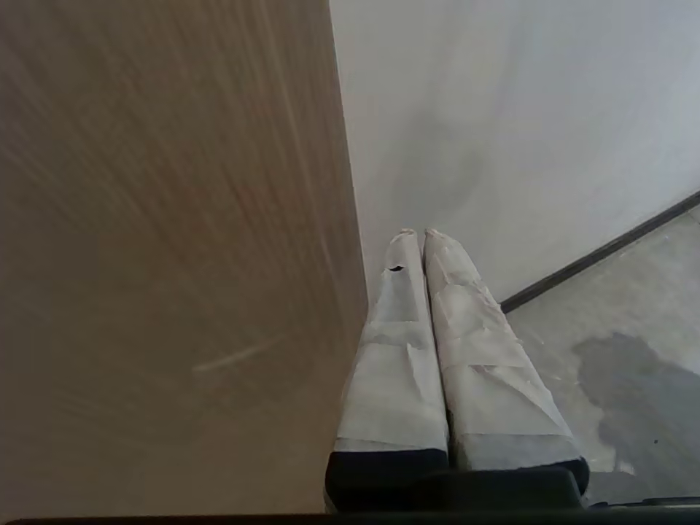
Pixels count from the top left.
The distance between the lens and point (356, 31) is 11.4 in.
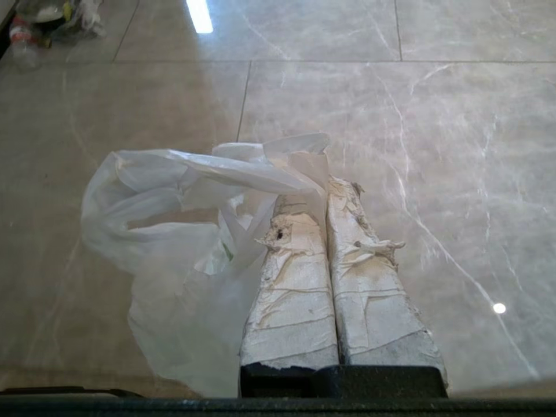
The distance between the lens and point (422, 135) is 34.4 in.
